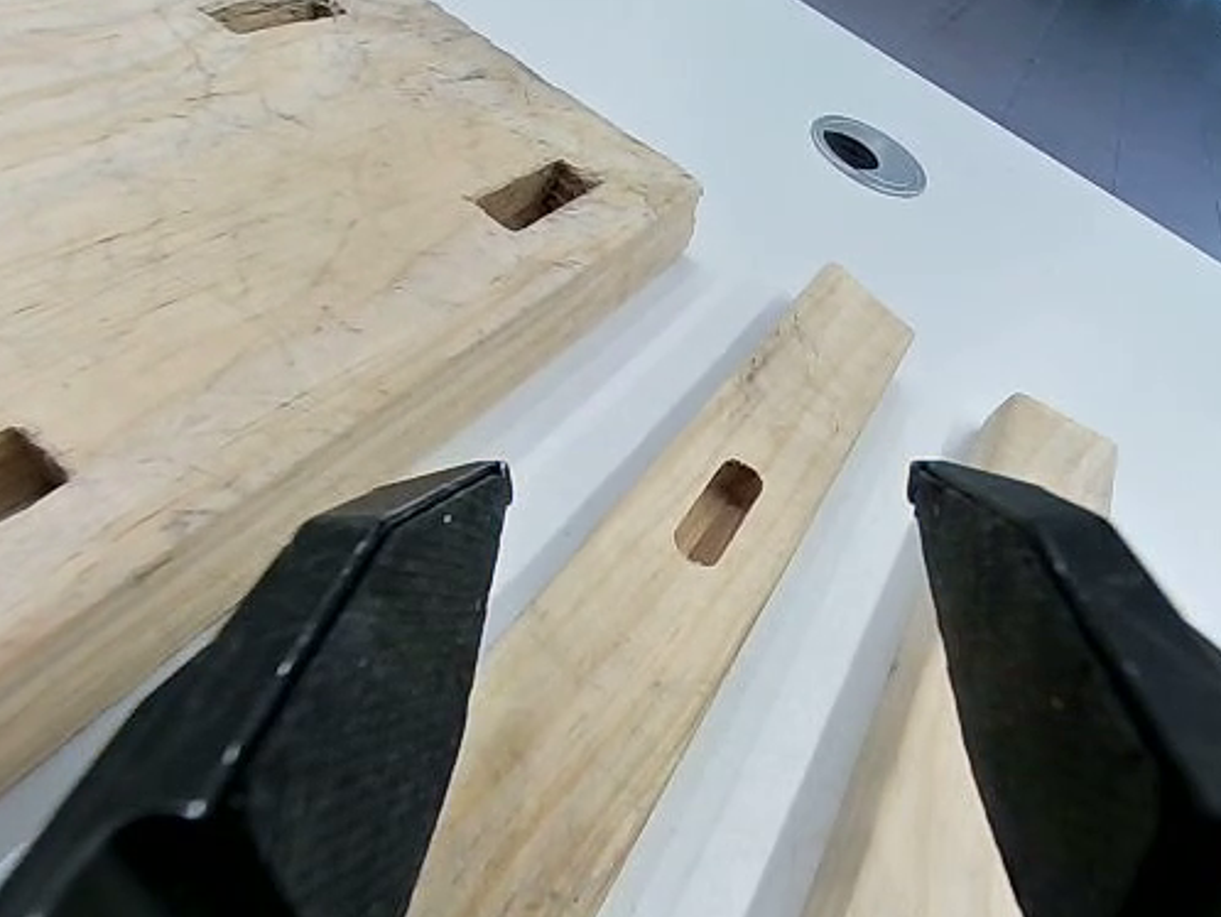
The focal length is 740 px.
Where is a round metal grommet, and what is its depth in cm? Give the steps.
Pixel: (859, 148)
Endpoints: (813, 122), (922, 188)
Size in pixels = sqrt((922 - 813)**2 + (188 - 122)**2) = 127 px
Real size ~ 5.7 cm
Distance from the camera = focal length * real size / size in pixels = 740 * 5.7 / 127 = 33.2 cm
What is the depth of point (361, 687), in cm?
6.4
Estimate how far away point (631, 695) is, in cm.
12.0
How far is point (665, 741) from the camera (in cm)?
11.7
